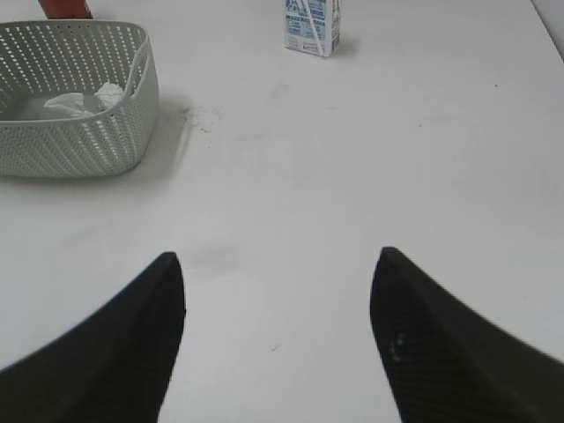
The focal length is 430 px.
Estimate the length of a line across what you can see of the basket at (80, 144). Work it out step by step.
True span ≈ 16.8 cm
Opposite edges: (79, 19), (79, 176)
Apparent span = 176 - 19 = 157 px
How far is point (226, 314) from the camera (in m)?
0.356
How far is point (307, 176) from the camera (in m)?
0.438
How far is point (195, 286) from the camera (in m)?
0.372
